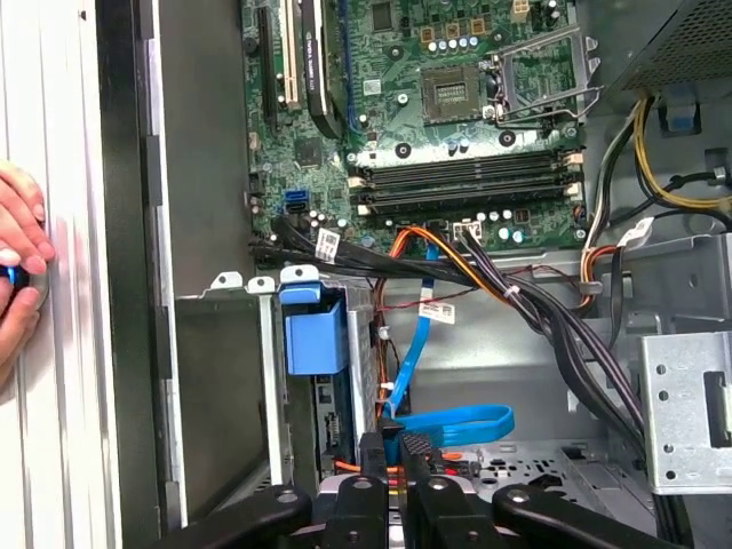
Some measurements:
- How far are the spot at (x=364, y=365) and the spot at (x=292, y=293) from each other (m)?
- 0.055 metres
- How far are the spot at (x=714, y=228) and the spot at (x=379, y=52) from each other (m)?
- 0.273 metres
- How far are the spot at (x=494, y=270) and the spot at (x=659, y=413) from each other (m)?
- 0.121 metres
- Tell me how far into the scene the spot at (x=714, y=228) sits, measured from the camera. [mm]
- 314 millimetres
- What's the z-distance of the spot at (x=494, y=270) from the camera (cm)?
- 27.3 centimetres
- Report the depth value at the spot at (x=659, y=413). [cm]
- 17.2 centimetres
